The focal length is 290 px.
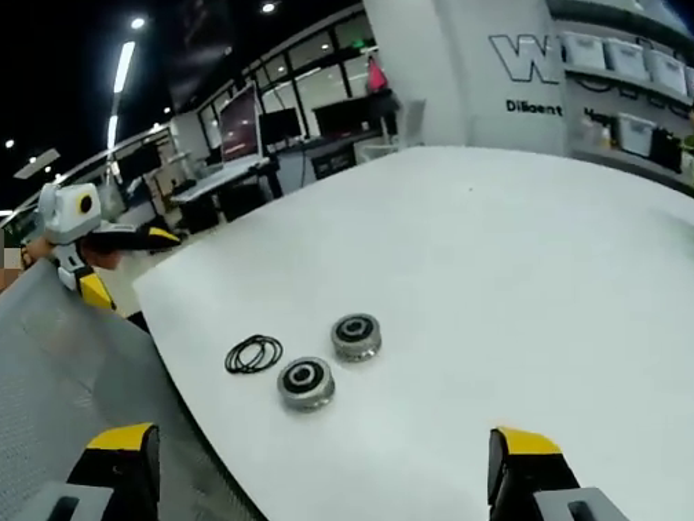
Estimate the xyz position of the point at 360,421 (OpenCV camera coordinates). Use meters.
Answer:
(0.010, 0.108, 0.176)

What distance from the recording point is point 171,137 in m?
4.435

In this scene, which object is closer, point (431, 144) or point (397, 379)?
point (397, 379)

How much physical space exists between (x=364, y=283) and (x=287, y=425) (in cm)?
18.2

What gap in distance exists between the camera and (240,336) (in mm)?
280

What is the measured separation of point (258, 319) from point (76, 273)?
0.683 ft

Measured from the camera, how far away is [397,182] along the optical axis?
68.4cm

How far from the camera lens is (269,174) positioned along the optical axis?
88.5cm

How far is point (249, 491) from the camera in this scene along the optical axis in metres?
0.134

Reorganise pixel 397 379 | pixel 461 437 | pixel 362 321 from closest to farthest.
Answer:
pixel 461 437 → pixel 397 379 → pixel 362 321

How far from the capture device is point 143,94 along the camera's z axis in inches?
125.71

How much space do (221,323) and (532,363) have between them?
31.6cm

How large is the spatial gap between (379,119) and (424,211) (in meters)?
2.326

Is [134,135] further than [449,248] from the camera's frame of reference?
Yes

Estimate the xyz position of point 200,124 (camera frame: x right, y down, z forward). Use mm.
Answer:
(-2809, -2759, 4788)

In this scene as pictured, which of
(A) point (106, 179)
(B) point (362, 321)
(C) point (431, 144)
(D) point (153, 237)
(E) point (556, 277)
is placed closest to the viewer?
(B) point (362, 321)

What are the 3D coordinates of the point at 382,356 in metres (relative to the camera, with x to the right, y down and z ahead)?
(0.029, 0.077, 0.225)

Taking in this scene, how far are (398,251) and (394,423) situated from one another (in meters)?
0.240

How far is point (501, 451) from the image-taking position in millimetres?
76

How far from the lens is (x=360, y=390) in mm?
199

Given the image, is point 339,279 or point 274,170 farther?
point 274,170

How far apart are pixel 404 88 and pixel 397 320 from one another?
2467 millimetres

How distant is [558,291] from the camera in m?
0.243
